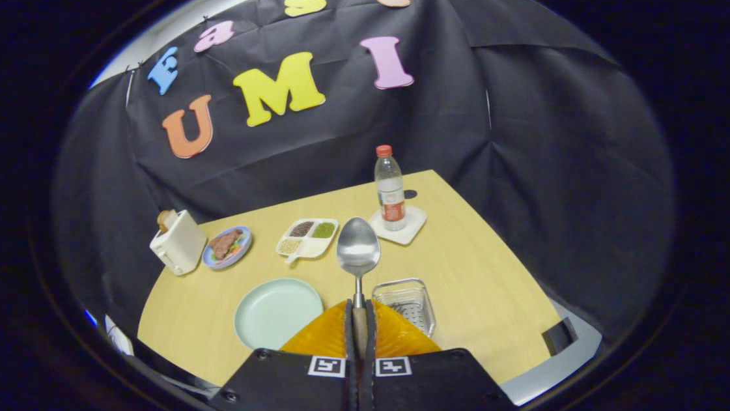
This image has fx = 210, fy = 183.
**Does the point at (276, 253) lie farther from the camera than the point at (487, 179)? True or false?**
false

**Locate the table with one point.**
(465, 263)

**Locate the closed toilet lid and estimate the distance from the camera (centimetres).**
The camera can't see the closed toilet lid from here.

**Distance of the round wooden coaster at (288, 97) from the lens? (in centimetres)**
I don't see a round wooden coaster.

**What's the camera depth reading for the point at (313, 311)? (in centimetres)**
Depth: 34.1 cm.

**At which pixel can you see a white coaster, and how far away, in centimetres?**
(407, 229), 51.5 cm

